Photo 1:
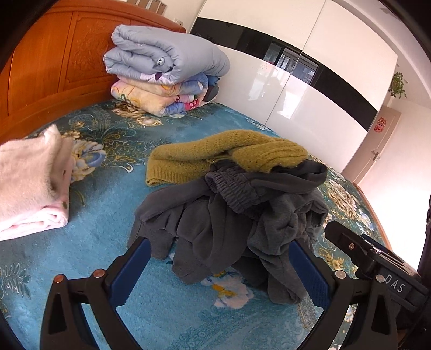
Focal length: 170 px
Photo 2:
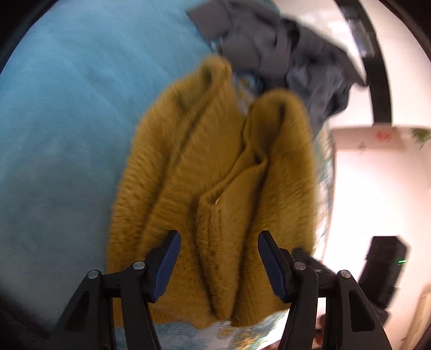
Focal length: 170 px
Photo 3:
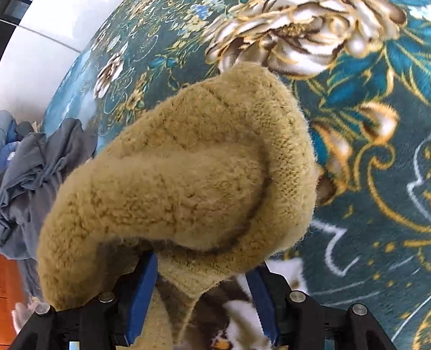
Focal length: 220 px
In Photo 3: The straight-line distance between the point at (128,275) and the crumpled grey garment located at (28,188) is 371 mm.
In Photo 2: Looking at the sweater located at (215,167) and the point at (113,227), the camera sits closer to the point at (113,227).
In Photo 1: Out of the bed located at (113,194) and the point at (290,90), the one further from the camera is the point at (290,90).
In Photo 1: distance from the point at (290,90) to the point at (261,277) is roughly 1521 mm
